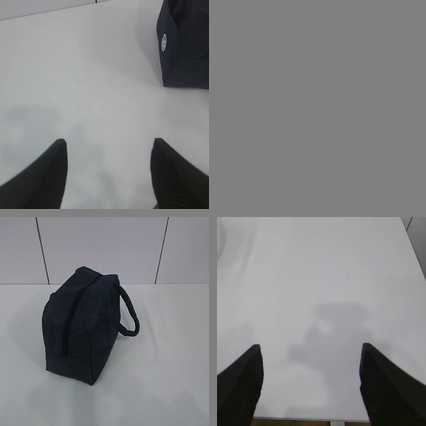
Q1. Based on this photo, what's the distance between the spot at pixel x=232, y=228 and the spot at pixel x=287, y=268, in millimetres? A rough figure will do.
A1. About 204 millimeters apart.

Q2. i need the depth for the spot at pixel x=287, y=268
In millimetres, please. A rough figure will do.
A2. It's roughly 461 millimeters from the lens.

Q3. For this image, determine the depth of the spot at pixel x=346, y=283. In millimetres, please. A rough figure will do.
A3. Approximately 445 millimeters.

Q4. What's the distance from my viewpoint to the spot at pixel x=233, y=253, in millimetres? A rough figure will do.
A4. It's 480 millimeters away.

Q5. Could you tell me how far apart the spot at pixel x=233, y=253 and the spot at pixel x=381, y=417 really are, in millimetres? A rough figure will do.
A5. Straight line: 490 millimeters.

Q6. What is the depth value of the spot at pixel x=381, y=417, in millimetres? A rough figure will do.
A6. Depth: 94 millimeters.

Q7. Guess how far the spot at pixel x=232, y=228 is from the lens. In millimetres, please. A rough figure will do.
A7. Roughly 529 millimeters.

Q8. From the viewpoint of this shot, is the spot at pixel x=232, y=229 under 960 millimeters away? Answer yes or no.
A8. yes

